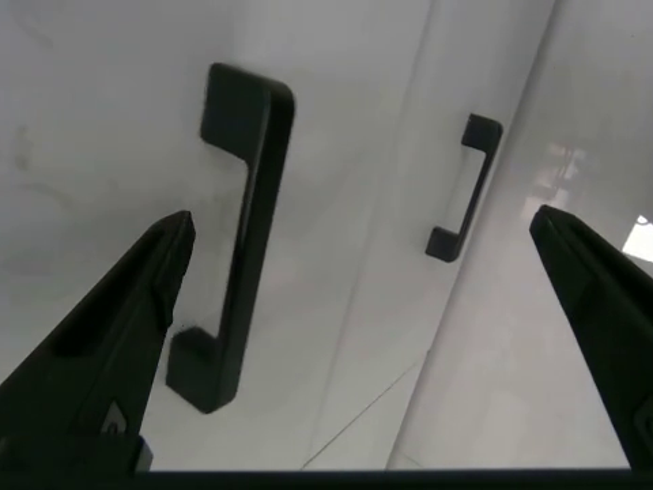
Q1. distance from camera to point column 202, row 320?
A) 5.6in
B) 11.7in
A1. A) 5.6in

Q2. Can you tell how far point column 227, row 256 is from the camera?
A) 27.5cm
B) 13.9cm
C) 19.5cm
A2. B) 13.9cm

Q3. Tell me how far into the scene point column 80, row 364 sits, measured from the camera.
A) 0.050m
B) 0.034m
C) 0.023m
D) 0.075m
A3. D) 0.075m

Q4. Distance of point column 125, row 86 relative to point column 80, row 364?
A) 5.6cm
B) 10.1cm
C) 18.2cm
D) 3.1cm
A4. A) 5.6cm

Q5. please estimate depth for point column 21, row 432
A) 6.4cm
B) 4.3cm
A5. A) 6.4cm

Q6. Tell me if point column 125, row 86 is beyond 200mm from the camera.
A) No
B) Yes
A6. A) No

